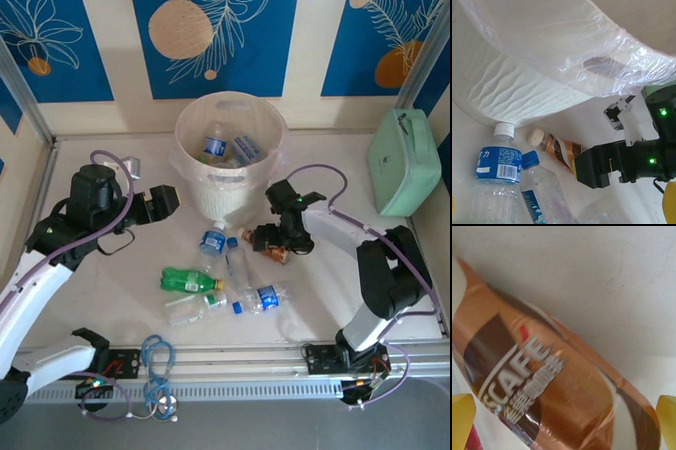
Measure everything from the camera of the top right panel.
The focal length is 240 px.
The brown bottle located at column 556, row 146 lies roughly 0.350 meters from the fingertips.
